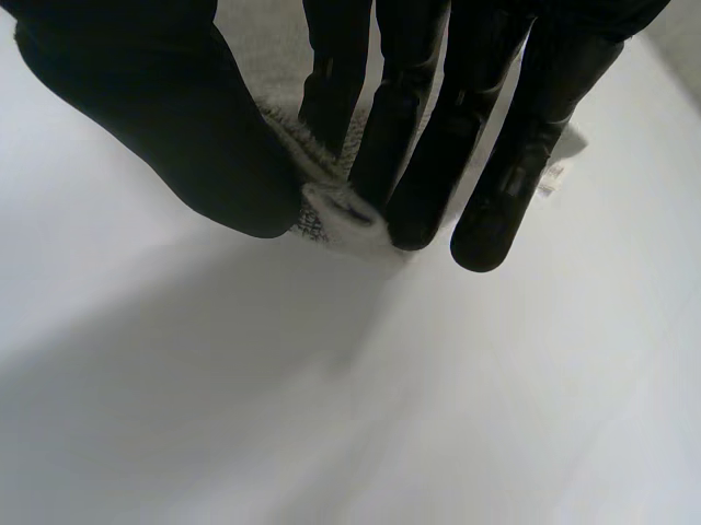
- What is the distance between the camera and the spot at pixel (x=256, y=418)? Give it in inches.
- 9.1 in
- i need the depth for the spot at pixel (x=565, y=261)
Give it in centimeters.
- 35.2 cm
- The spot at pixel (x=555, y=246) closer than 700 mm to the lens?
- Yes
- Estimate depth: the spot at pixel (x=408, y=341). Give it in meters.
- 0.275 m
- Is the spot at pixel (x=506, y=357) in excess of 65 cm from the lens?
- No
